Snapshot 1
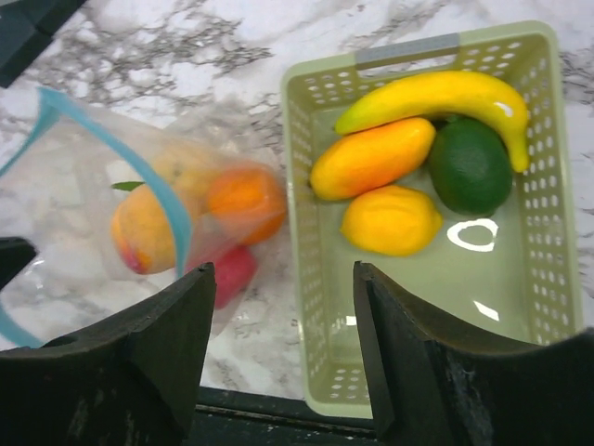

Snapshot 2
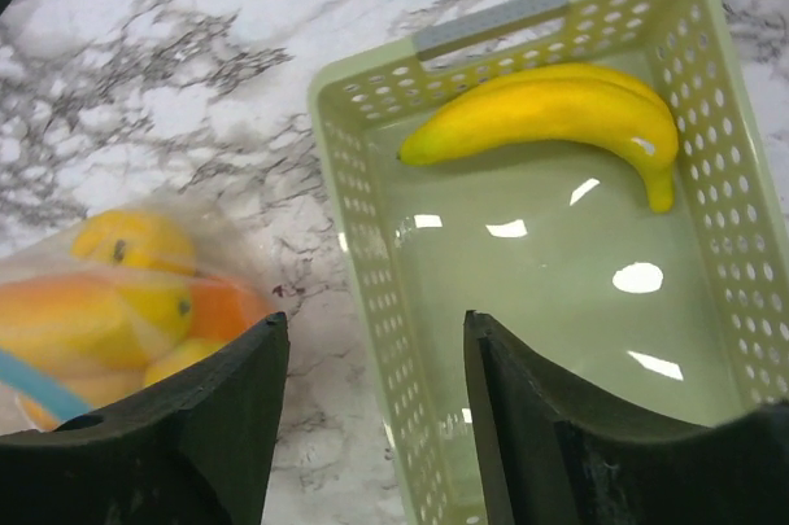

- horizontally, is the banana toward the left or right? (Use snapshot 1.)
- right
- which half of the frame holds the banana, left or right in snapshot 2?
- right
